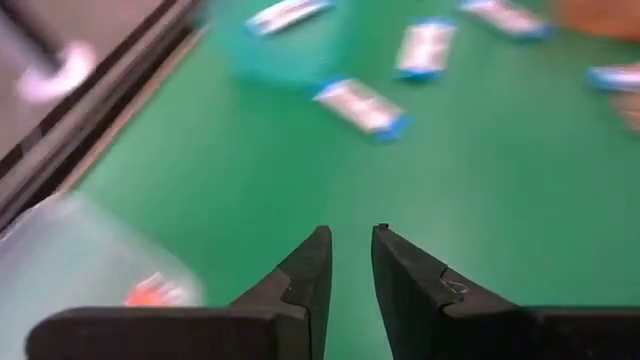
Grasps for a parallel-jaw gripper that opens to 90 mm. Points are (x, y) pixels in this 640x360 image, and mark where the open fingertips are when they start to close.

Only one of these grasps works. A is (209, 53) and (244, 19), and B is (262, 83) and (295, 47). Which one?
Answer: B

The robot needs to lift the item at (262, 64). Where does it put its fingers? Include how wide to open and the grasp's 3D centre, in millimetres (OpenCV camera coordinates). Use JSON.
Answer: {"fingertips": [[306, 87], [324, 62]], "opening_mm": 37, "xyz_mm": [-8, -110, 328]}

